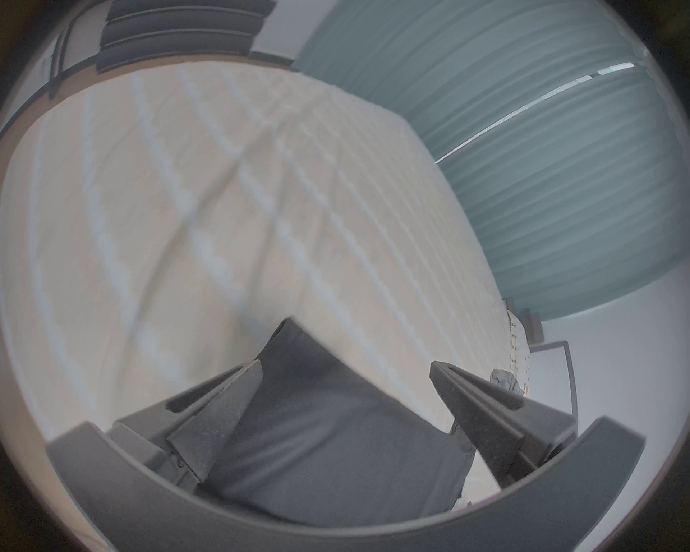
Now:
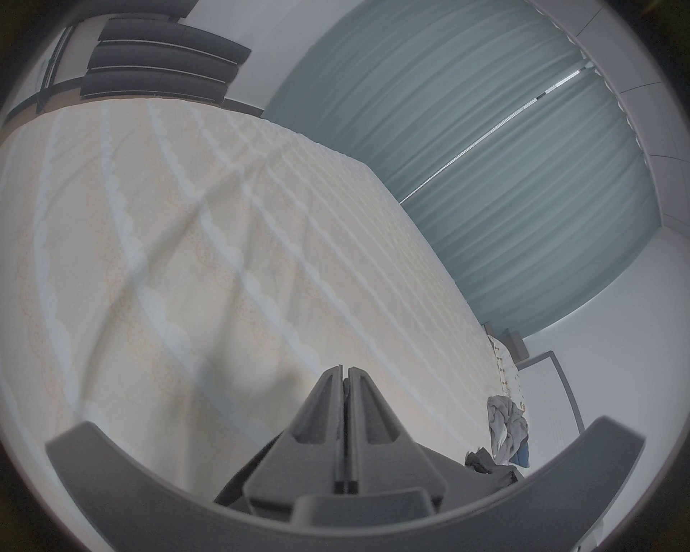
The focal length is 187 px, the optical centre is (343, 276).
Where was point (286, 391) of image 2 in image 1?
[306, 316]
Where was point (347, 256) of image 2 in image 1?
[372, 209]
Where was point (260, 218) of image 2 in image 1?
[292, 170]
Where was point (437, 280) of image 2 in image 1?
[463, 245]
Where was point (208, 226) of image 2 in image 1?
[246, 178]
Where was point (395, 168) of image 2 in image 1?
[434, 123]
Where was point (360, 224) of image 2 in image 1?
[389, 179]
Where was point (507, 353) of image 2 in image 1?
[523, 332]
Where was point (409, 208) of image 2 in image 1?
[446, 167]
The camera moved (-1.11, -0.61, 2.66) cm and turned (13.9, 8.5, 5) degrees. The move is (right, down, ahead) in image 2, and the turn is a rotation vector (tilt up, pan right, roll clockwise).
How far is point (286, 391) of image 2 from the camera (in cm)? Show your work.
Same point in image 1: (306, 316)
Lens distortion: too large to triangulate
Depth ≈ 12.9 cm
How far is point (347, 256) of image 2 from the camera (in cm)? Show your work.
Same point in image 1: (372, 209)
Lens distortion: small
Without the rotation = (372, 209) rotated by (-13.9, -8.5, -5) degrees = (339, 256)
Parallax in x = 339 - 347 = -8 px, too small to triangulate
Depth ≈ 29.6 cm
